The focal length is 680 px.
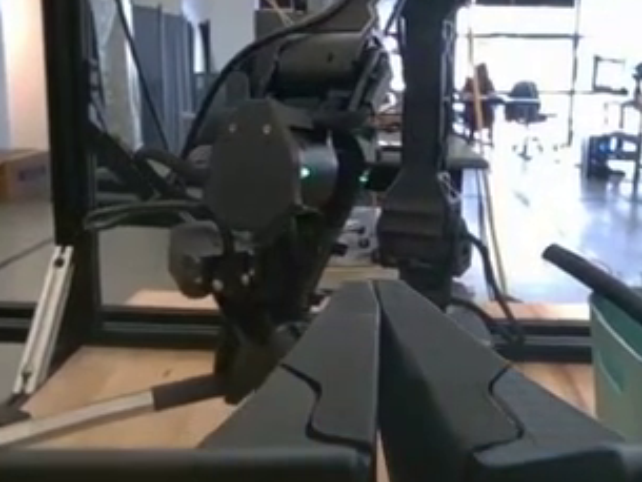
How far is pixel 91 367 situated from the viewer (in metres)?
0.670

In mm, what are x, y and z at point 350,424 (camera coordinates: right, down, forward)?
(3, 16, 63)

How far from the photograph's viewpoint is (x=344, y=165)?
44.9cm

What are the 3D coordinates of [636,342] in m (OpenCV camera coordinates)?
(0.236, 0.075, 0.517)

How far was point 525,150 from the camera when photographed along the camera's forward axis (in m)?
4.955

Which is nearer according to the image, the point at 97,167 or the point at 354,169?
the point at 354,169

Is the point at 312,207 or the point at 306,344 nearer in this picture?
the point at 306,344

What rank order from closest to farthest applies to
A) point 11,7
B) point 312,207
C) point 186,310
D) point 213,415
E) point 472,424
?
1. point 472,424
2. point 312,207
3. point 213,415
4. point 186,310
5. point 11,7

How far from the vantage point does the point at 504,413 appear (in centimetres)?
6.5

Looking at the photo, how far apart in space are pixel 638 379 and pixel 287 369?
407 mm

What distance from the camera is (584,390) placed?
0.629 meters

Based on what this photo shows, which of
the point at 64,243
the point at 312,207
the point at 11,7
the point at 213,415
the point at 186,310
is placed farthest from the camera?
the point at 11,7

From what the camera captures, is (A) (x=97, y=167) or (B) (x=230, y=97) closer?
(B) (x=230, y=97)

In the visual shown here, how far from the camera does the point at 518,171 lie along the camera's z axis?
498.8cm

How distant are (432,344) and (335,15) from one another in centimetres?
43.4

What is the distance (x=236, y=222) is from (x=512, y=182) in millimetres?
4783

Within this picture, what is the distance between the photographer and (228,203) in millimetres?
401

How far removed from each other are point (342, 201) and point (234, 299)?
3.80 inches

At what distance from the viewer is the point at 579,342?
69.9cm

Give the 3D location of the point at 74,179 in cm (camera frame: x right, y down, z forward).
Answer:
(-24.5, -6.1, 67.4)

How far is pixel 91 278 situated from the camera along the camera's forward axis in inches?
27.89

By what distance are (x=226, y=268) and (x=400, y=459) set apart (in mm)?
356
